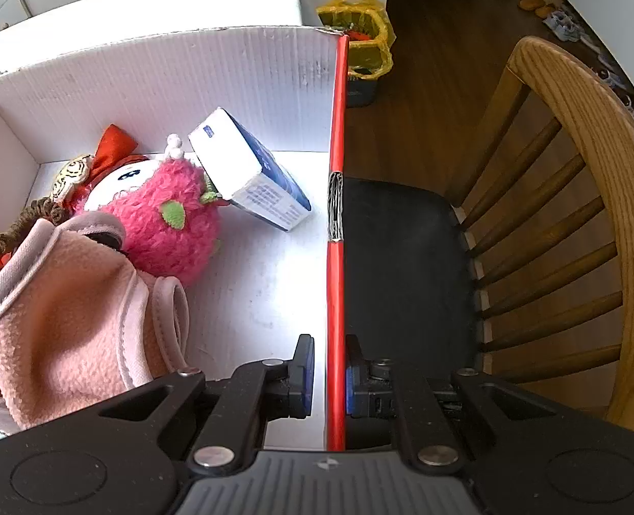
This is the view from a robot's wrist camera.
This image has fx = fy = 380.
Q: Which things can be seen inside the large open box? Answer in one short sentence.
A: It holds a fuzzy plush toy, a fleece cloth, a small carton and some red and brown items.
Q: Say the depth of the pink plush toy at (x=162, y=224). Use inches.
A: 6.8 inches
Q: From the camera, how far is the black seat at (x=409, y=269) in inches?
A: 23.0 inches
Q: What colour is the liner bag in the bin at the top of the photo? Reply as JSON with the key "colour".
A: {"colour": "yellow"}
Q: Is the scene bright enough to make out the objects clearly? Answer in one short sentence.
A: Yes, the scene is well lit and the objects are easy to make out.
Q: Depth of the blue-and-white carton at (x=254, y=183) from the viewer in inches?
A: 7.2 inches
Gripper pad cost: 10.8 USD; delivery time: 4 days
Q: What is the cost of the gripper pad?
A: 10.8 USD
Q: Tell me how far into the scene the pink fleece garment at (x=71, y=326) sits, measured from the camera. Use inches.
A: 4.5 inches
